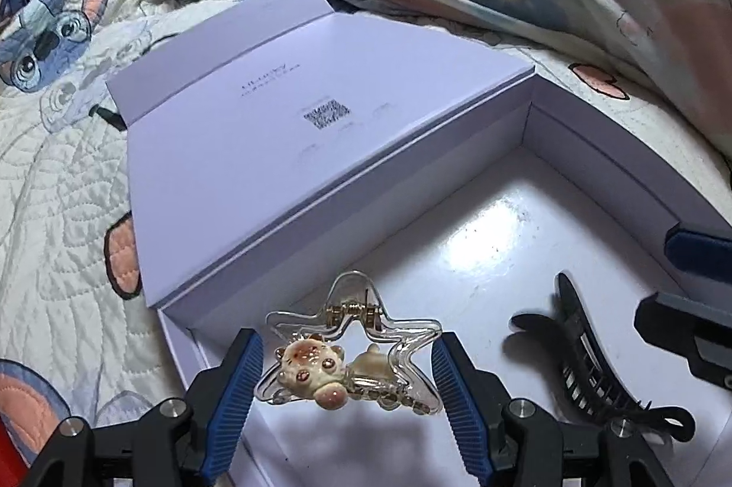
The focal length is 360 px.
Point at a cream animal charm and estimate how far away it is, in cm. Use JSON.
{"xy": [310, 364], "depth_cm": 9.2}
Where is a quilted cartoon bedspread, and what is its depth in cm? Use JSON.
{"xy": [48, 356], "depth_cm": 15.5}
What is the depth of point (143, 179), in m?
0.188
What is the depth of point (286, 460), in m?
0.132
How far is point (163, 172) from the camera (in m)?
0.184
